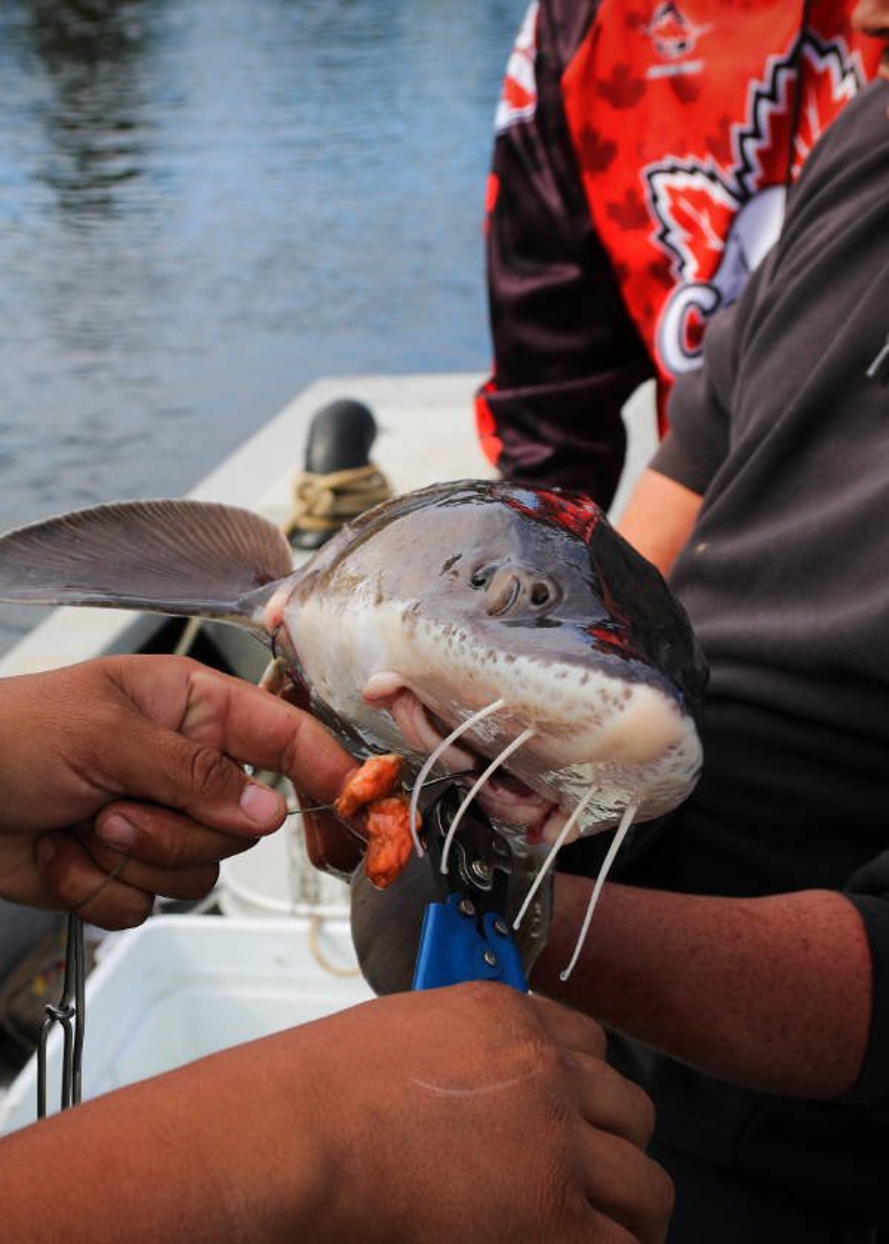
Prompt: Which is nearer to us in this shot, the pliers at column 476, row 904 or the surface at column 824, row 406?
A. the pliers at column 476, row 904
B. the surface at column 824, row 406
Response: A

Prompt: How far is the surface at column 212, row 539 from where the picture was taken?
A. 21.2 inches
B. 42.2 inches
Response: B

Prompt: I want to know how far the surface at column 590, row 618 is from the camera.
A. 31.3 inches
B. 15.1 inches
Response: A

Prompt: Tell me the distance from the viewpoint to the surface at column 854, row 782.
A. 11.4 inches
B. 6.1 inches
C. 39.7 inches
D. 21.3 inches
Response: C

Prompt: How much is the distance from the pliers at column 476, row 904 to the surface at column 212, row 539?
A. 20.3 inches
B. 13.9 inches
C. 43.6 inches
D. 29.8 inches
Response: B

Prompt: Report the point-to-point distance between the surface at column 854, row 782 and the surface at column 590, row 618.
A. 6.1 inches
B. 19.5 inches
C. 10.9 inches
D. 34.9 inches
Response: C

